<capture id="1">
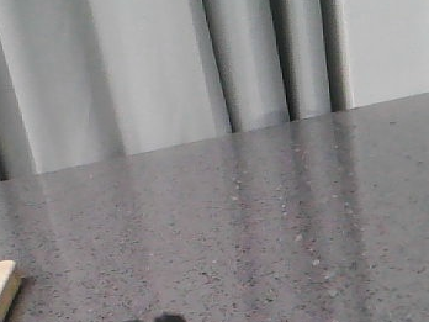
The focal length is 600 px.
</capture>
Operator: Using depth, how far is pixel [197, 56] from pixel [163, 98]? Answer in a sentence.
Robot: The straight-line distance between pixel [197, 56] and pixel [163, 98] is 6.5 cm.
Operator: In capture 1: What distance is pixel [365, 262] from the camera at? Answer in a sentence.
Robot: The range from the camera to pixel [365, 262] is 37.4 cm.
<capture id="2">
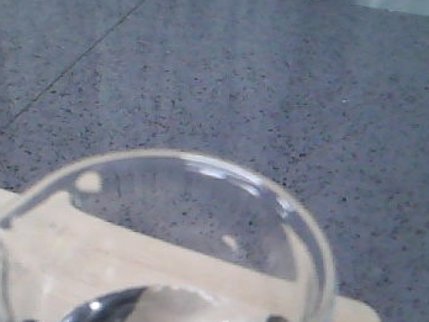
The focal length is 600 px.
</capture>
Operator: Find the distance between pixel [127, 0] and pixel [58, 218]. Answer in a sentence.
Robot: The actual distance between pixel [127, 0] and pixel [58, 218] is close to 41.7 cm.
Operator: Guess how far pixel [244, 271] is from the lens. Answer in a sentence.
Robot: From where the picture was taken, pixel [244, 271] is about 12.0 cm away.
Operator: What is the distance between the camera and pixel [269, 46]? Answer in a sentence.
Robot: The z-distance from the camera to pixel [269, 46] is 44.0 cm.
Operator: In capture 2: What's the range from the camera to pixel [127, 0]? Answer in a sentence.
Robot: Pixel [127, 0] is at a depth of 49.0 cm.
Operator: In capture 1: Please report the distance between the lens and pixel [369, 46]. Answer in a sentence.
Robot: The camera sees pixel [369, 46] at a depth of 75.2 cm.
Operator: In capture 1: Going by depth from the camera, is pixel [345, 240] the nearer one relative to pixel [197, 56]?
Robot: Yes.
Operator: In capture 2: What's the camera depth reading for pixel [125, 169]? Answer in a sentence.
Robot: The depth of pixel [125, 169] is 10.2 cm.
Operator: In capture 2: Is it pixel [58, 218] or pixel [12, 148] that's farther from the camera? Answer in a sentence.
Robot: Between pixel [58, 218] and pixel [12, 148], the more distant from the lens is pixel [12, 148].
